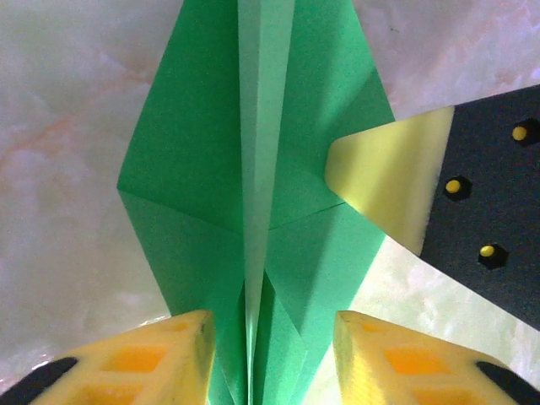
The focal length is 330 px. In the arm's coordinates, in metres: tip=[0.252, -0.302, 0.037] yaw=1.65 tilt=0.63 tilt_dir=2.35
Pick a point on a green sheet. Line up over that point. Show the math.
Green sheet: pixel (229, 202)
Where the gripper would land: (270, 303)
Offset right in the image ~ -0.009 m
Offset up in the image ~ 0.029 m
Image right, in the arm's axes = (cos(yaw), sin(yaw)) = (cos(1.65), sin(1.65)) = (-0.079, 0.997)
Image up, in the arm's axes = (-sin(yaw), cos(yaw)) = (-0.997, -0.079)
Move = offset right * image right + offset up * image up = -0.009 * (-0.079, 0.997) + 0.029 * (-0.997, -0.079) = (-0.028, -0.011) m
Target = tip + move = (0.252, -0.302) + (-0.028, -0.011) = (0.224, -0.313) m
Distance to move = sqrt((-0.028)**2 + (-0.011)**2) = 0.030 m
Lined up before moving (within 0.02 m)? 0.030 >= 0.02, so no
